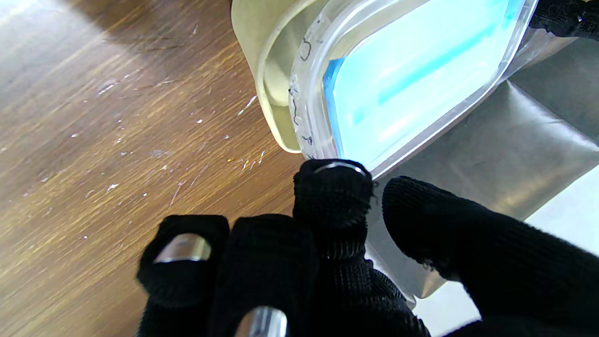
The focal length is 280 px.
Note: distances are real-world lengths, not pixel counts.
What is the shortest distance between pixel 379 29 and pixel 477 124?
490mm

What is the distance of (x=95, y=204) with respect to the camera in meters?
0.18

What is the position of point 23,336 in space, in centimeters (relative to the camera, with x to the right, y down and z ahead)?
(-27.1, 16.4, 26.7)

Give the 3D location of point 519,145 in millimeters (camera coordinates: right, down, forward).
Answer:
(375, -40, 467)

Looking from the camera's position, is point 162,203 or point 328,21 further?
point 162,203

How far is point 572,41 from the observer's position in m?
0.52

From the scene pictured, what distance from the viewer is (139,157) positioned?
0.17 meters

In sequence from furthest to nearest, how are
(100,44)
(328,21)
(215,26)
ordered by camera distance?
(215,26) > (100,44) > (328,21)

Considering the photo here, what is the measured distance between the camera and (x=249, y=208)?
0.34 meters

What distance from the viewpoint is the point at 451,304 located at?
39.7cm

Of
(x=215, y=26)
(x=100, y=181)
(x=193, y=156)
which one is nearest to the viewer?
(x=215, y=26)

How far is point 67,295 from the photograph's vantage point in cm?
25.6

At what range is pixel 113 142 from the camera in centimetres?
15.5

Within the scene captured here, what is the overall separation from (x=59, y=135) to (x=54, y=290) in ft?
0.61

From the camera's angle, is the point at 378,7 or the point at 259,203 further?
the point at 259,203

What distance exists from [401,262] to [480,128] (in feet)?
0.91

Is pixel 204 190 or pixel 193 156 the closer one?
pixel 193 156

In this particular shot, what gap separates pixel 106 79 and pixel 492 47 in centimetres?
21.4

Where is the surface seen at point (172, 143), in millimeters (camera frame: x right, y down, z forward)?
(-83, -17, 181)

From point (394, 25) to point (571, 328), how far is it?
100 mm

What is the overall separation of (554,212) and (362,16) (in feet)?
1.67

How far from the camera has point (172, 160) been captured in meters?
0.20

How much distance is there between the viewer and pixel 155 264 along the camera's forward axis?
0.06 m
